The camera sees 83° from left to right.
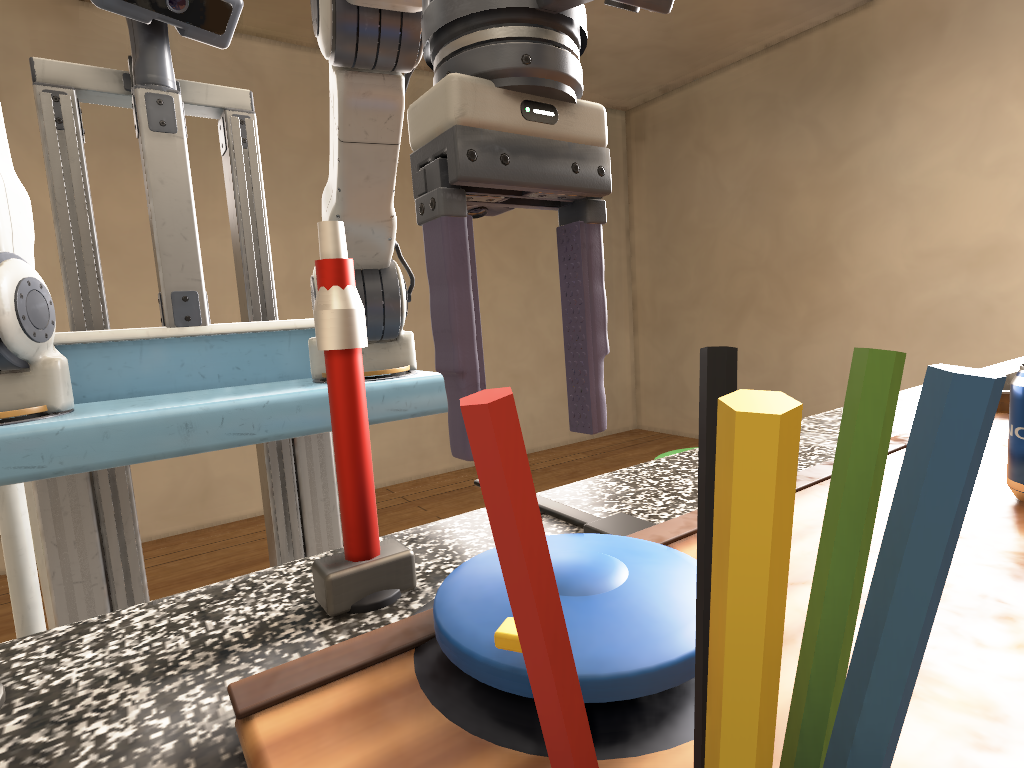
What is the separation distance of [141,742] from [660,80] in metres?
5.212

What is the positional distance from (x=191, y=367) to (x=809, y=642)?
750 millimetres

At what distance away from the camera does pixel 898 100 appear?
349.7 centimetres

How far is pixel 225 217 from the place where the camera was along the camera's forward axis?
3.479 m

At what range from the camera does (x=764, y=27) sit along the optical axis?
3813 millimetres

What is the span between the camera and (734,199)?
447.1cm

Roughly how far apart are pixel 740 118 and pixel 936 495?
16.394 feet

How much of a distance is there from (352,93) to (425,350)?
3.806 meters

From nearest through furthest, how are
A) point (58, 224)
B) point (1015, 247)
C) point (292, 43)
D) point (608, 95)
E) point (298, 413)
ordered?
point (298, 413)
point (58, 224)
point (1015, 247)
point (292, 43)
point (608, 95)

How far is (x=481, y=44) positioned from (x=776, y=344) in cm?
457.1

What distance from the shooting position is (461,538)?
55.0 cm

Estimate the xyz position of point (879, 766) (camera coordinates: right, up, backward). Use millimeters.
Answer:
(65, -68, -102)

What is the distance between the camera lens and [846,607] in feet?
0.425

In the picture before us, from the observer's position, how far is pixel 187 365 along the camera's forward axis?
28.08 inches

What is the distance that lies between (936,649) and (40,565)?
127.4cm

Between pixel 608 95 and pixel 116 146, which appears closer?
pixel 116 146

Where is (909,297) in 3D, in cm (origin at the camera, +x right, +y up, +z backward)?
(246.1, 53.6, -357.3)

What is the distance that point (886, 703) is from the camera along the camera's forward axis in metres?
0.100

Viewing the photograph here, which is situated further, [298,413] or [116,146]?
[116,146]

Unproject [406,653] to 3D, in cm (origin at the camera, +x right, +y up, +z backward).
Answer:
(-6.1, -15.7, -33.5)

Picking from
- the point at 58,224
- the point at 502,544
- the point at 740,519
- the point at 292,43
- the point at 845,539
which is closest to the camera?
the point at 740,519

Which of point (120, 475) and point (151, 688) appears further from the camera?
point (120, 475)

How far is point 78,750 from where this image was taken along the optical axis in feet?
0.974
